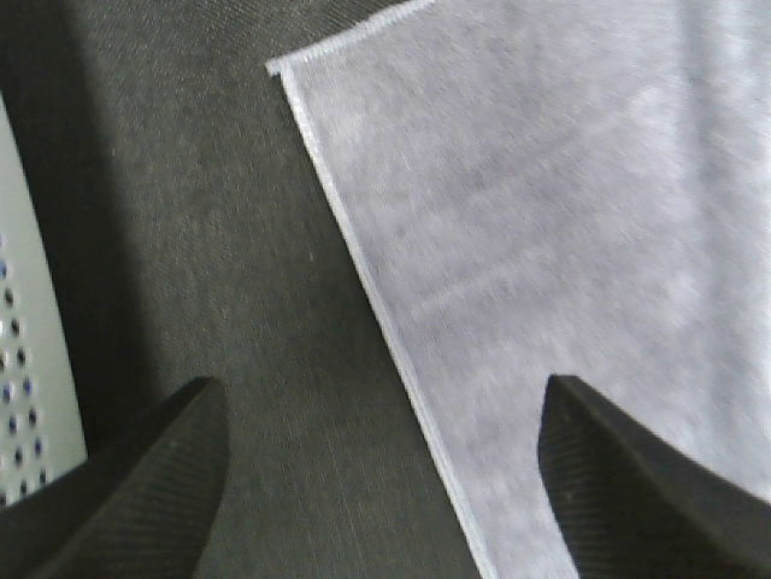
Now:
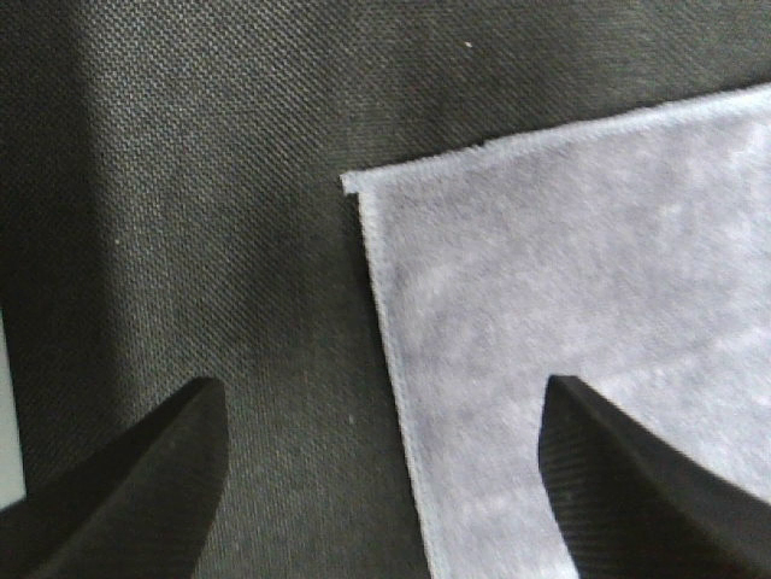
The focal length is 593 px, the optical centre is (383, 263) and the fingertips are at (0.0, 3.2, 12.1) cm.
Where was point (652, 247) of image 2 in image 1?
[515, 67]
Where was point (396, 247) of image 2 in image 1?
[316, 107]
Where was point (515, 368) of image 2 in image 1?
[430, 186]
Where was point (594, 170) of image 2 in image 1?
[456, 19]
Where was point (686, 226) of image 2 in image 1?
[536, 42]
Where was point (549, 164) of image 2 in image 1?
[421, 22]
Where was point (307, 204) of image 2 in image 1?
[244, 92]
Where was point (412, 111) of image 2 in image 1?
[311, 8]
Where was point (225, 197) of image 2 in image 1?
[186, 102]
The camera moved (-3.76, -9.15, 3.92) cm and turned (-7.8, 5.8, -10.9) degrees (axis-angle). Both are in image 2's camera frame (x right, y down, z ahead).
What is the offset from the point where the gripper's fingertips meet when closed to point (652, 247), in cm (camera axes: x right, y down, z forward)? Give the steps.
Match in image 1: (515, 67)
Lens distortion: small
Without the rotation = (515, 67) rotated by (7.8, -5.8, 10.9) degrees = (502, 3)
Shift in y = 3 - 247 = -244 px
Pixels from centre = 3 - 263 = -260 px
Depth = (focal length × move down - pixels from centre × move ahead) / shift = (593 × (-9.15) - (-260) × 3.92) / (-244) = (-5425.95 - (-1019.2)) / (-244) = -4406.75 / (-244) = 18.1 cm
Right of the camera = (x - centre x) × depth / focal length = (652 - 383) × 18.1 / 593 = 8.2 cm
Down from the camera = (y - centre y) × depth / focal length = (247 - 263) × 18.1 / 593 = -0.5 cm
From the fingertips = (right, down, depth) - fingertips = (8.2, -0.5, 18.1) - (0.0, 3.2, 12.1) = (8.2, -3.7, 6.0) cm
Would the fingertips close on that exact spot? no
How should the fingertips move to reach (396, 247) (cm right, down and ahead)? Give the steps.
Match in image 1: (316, 107)
Lens distortion: small
Without the rotation = (316, 107) rotated by (7.8, -5.8, 10.9) degrees = (291, -2)
Shift in y = -2 - 247 = -249 px
Pixels from centre = -2 - 263 = -265 px
Depth = (focal length × move down - pixels from centre × move ahead) / shift = (593 × (-9.15) - (-265) × 3.92) / (-249) = (-5425.95 - (-1038.8)) / (-249) = -4387.15 / (-249) = 17.6 cm
Right of the camera = (x - centre x) × depth / focal length = (396 - 383) × 17.6 / 593 = 0.4 cm
Down from the camera = (y - centre y) × depth / focal length = (247 - 263) × 17.6 / 593 = -0.5 cm
From the fingertips = (right, down, depth) - fingertips = (0.4, -0.5, 17.6) - (0.0, 3.2, 12.1) = (0.4, -3.7, 5.5) cm
Would the fingertips close on that exact spot? no
